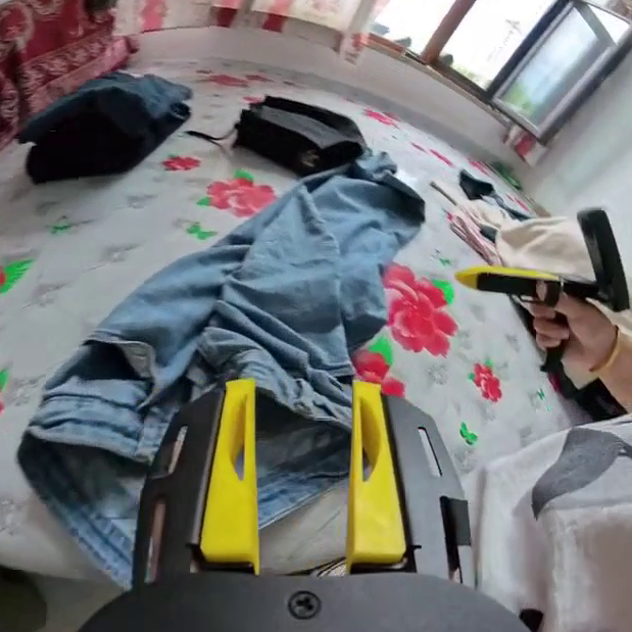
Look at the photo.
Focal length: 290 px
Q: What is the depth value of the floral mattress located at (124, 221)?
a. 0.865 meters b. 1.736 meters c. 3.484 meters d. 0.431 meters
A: d. 0.431 meters
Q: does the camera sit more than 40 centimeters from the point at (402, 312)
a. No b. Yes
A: b. Yes
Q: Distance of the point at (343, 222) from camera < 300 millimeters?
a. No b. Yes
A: a. No
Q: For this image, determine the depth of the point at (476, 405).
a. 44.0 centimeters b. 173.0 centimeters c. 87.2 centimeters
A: a. 44.0 centimeters
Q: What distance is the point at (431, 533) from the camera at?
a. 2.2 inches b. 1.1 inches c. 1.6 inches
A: a. 2.2 inches
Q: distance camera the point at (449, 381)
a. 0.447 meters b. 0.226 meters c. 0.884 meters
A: a. 0.447 meters
